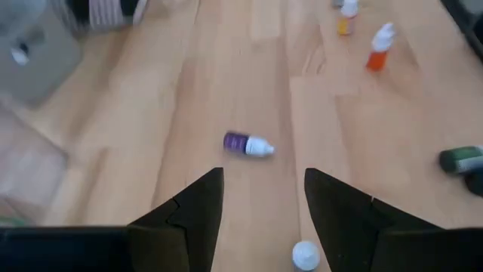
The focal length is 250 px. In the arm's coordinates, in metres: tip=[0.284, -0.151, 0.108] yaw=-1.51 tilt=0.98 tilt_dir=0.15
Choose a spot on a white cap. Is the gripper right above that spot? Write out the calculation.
White cap: pixel (306, 255)
Going straight down, the gripper lands at: (275, 243)
Error right in the image ≈ 0.020 m
Error up in the image ≈ -0.017 m
Image right, in the arm's axes = (cos(yaw), sin(yaw)) = (cos(-1.51), sin(-1.51)) = (0.061, -0.998)
Image up, in the arm's axes = (-sin(yaw), cos(yaw)) = (0.998, 0.061)
Move = error right × image right + error up × image up = 0.020 × (0.061, -0.998) + (-0.017) × (0.998, 0.061) = (-0.016, -0.021) m
Goal = tip + move = (0.284, -0.151) + (-0.016, -0.021) = (0.268, -0.172) m
Distance to move = √((-0.016)² + (-0.021)²) = 0.026 m
Lined up (within 0.02 m)? 0.026 ≥ 0.02, so no
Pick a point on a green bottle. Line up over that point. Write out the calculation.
Green bottle: pixel (462, 159)
Going straight down, the gripper lands at: (275, 243)
Error right in the image ≈ 0.152 m
Error up in the image ≈ 0.050 m
Image right, in the arm's axes = (cos(yaw), sin(yaw)) = (cos(-1.51), sin(-1.51)) = (0.061, -0.998)
Image up, in the arm's axes = (-sin(yaw), cos(yaw)) = (0.998, 0.061)
Move = error right × image right + error up × image up = 0.152 × (0.061, -0.998) + 0.050 × (0.998, 0.061) = (0.059, -0.149) m
Goal = tip + move = (0.284, -0.151) + (0.059, -0.149) = (0.343, -0.300) m
Distance to move = √(0.059² + (-0.149)²) = 0.160 m
Lined up already (within 0.02 m)? 0.160 ≥ 0.02, so no
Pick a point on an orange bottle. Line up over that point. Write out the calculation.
Orange bottle: pixel (383, 40)
Going straight down, the gripper lands at: (275, 243)
Error right in the image ≈ 0.124 m
Error up in the image ≈ 0.176 m
Image right, in the arm's axes = (cos(yaw), sin(yaw)) = (cos(-1.51), sin(-1.51)) = (0.061, -0.998)
Image up, in the arm's axes = (-sin(yaw), cos(yaw)) = (0.998, 0.061)
Move = error right × image right + error up × image up = 0.124 × (0.061, -0.998) + 0.176 × (0.998, 0.061) = (0.183, -0.113) m
Goal = tip + move = (0.284, -0.151) + (0.183, -0.113) = (0.467, -0.264) m
Distance to move = √(0.183² + (-0.113)²) = 0.215 m
Lined up already (within 0.02 m)? 0.215 ≥ 0.02, so no
